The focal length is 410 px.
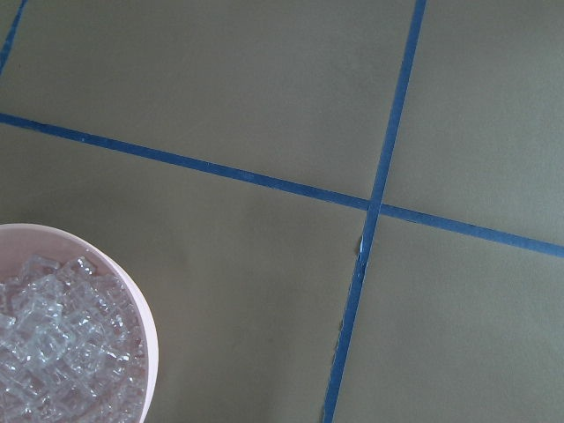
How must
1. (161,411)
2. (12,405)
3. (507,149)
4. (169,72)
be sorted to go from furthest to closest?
(169,72) → (507,149) → (161,411) → (12,405)

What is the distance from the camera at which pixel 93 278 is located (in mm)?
334

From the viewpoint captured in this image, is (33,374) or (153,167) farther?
(153,167)

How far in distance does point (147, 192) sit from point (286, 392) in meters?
0.222

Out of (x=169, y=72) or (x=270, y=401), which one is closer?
(x=270, y=401)

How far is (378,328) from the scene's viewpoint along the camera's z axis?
35.9cm

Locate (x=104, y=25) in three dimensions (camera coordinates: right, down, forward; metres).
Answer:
(-0.185, -0.192, 0.422)

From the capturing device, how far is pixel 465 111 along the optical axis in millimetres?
390

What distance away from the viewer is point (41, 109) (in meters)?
0.408

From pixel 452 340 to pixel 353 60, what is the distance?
278 mm

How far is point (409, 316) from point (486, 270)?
8.1 cm

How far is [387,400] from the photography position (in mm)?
349

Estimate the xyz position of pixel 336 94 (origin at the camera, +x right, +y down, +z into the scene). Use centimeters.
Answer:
(5.2, -11.3, 39.8)

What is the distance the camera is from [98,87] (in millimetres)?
410

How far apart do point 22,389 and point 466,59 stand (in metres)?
0.485

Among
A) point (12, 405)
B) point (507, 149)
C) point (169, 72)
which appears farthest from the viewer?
point (169, 72)

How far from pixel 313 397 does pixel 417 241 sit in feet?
0.544

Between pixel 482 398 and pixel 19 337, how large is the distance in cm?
37.8

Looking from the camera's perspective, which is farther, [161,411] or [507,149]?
[507,149]

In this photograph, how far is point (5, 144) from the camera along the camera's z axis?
0.403 meters

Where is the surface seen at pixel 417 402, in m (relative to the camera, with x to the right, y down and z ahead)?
(0.115, 0.164, 0.348)

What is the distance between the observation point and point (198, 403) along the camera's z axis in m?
0.355

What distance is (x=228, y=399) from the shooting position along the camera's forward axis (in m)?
0.354
